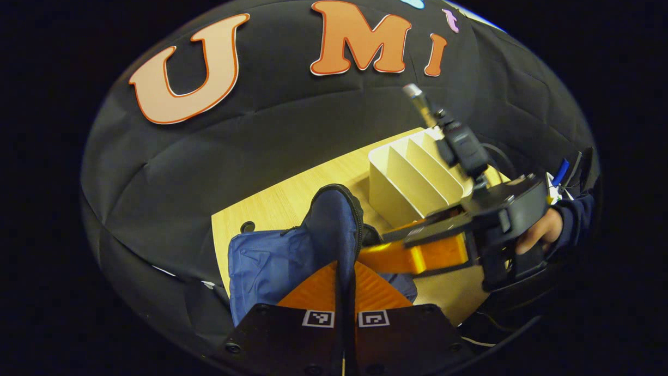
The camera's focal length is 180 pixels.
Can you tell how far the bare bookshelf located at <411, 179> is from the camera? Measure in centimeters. Maybe 41.4 centimeters.
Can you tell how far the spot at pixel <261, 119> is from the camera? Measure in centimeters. Maybe 41.4 centimeters.
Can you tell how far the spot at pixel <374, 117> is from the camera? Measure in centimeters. Maybe 62.4 centimeters.
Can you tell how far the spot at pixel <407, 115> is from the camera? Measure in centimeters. Maybe 68.8 centimeters.
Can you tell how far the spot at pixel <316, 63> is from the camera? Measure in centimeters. Maybe 34.3 centimeters.
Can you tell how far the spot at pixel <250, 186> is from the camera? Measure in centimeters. Maybe 58.8 centimeters.
